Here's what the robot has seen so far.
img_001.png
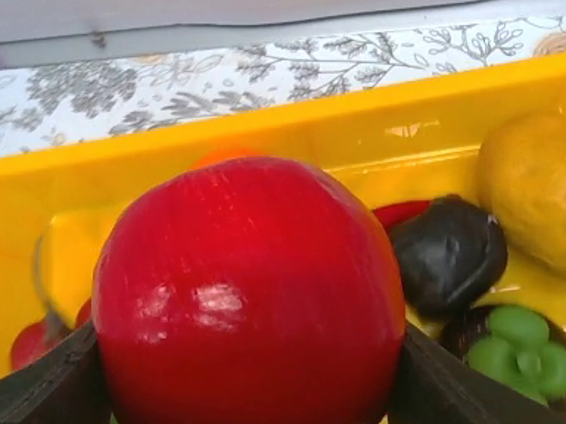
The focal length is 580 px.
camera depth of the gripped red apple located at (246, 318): 0.107m
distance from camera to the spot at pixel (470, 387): 0.096m
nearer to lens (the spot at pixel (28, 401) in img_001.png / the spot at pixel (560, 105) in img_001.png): the spot at pixel (28, 401) in img_001.png
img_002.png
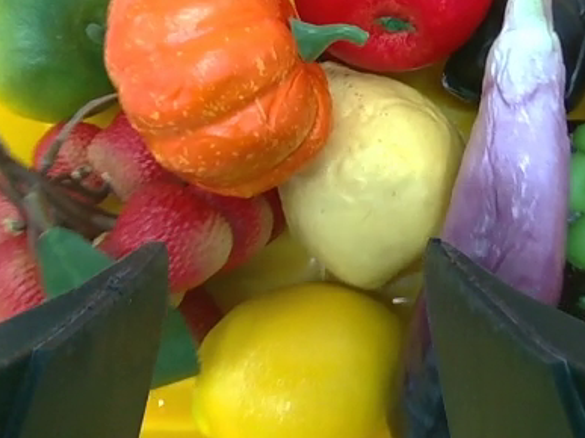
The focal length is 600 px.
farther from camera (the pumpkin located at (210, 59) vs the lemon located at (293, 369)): the lemon
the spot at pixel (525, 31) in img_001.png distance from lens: 0.351m
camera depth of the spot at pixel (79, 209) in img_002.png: 0.189m
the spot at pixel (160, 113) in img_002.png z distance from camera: 0.158m
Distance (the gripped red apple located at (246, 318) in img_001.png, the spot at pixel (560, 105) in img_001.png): 0.248m
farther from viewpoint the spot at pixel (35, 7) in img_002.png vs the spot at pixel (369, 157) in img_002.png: the spot at pixel (35, 7) in img_002.png
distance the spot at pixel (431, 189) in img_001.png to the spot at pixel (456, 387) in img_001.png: 0.238m
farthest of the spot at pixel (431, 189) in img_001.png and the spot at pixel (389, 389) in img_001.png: the spot at pixel (431, 189) in img_001.png
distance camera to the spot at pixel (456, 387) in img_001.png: 0.096m
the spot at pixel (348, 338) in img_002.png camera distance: 0.216m
